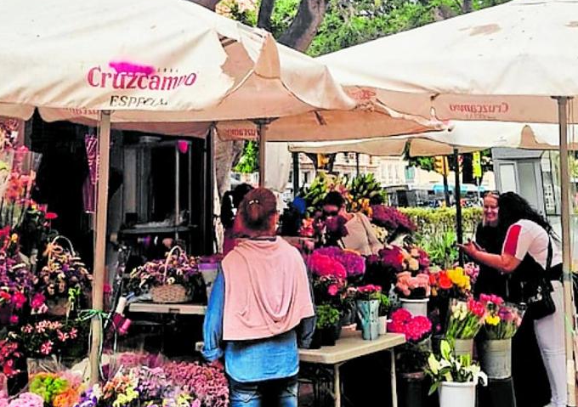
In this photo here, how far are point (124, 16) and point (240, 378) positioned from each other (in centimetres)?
169

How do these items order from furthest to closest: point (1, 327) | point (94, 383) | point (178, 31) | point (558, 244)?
point (558, 244) → point (1, 327) → point (94, 383) → point (178, 31)

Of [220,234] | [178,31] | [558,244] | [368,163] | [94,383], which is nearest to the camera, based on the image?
[178,31]

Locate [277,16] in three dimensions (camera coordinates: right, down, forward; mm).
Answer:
(-277, -4556, 18005)

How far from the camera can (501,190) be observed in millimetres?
16981

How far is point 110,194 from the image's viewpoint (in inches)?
285

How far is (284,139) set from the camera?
6924 millimetres

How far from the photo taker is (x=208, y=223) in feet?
28.7

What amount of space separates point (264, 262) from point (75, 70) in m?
1.17

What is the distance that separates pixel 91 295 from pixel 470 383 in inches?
93.6

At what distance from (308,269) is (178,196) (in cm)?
459

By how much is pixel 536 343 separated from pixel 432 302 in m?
1.07

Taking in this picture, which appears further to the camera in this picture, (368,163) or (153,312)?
(368,163)

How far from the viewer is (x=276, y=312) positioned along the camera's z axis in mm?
3307

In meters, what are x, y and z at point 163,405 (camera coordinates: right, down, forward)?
(-0.58, 0.94, 3.40)

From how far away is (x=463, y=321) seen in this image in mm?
4650

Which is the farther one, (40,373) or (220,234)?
(220,234)

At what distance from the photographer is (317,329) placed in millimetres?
4013

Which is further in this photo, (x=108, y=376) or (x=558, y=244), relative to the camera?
(x=558, y=244)

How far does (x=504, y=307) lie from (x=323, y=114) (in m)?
2.02

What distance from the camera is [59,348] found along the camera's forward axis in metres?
4.23

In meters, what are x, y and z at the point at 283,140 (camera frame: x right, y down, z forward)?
(-0.05, -0.60, 6.99)

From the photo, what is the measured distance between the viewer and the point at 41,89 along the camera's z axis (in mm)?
2910
